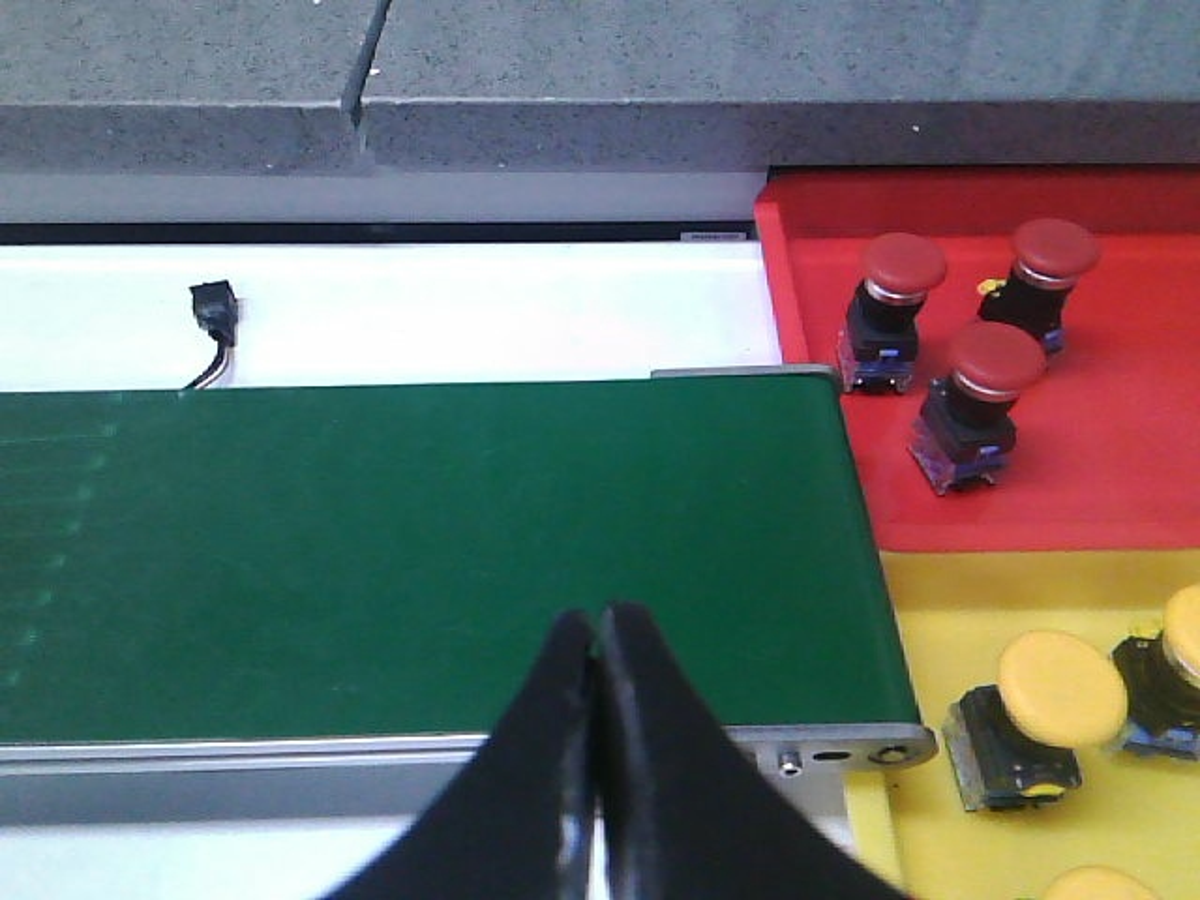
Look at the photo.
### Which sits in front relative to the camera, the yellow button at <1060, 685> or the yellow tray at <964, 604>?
The yellow button is nearer the lens.

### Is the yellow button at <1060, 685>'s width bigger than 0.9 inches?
yes

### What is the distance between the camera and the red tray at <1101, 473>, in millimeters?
Somewhere near 428 millimeters.

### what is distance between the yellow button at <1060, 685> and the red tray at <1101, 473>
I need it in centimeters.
approx 18 centimeters

